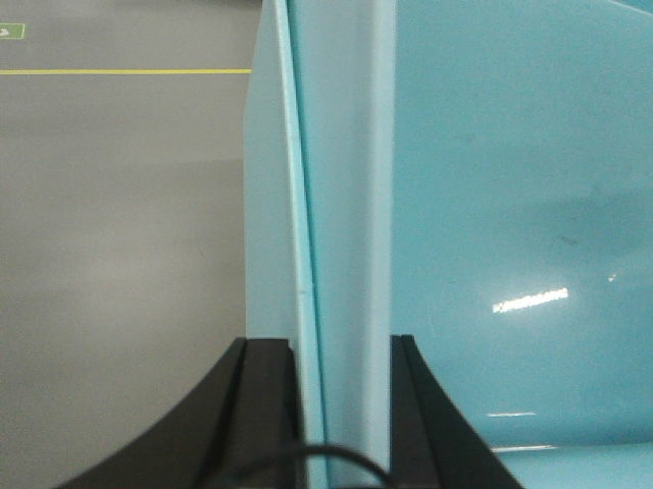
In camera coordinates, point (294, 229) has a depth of 12.2 centimeters.
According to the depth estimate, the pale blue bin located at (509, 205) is 22.3 centimeters from the camera.
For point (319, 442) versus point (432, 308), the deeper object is point (432, 308).
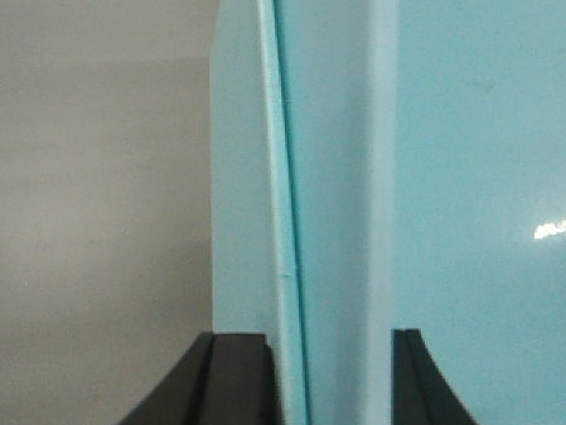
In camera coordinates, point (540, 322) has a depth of 22.0 centimeters.
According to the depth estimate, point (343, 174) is 9.9 centimeters from the camera.
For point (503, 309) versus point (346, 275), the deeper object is point (503, 309).
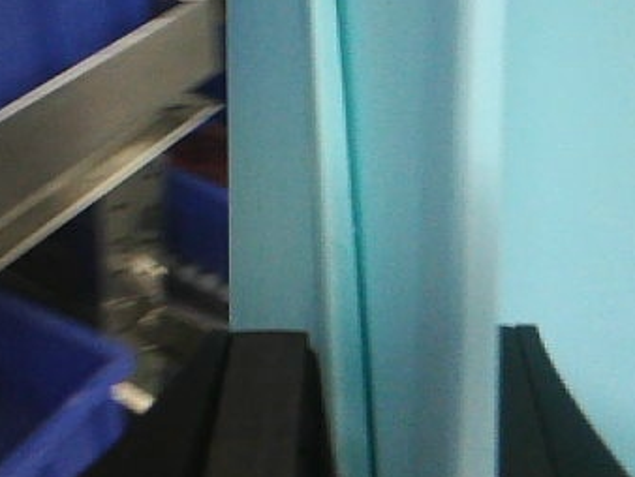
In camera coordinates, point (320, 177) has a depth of 12.4 centimeters.
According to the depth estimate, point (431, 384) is 10.2 centimeters from the camera.
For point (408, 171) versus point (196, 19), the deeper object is point (196, 19).
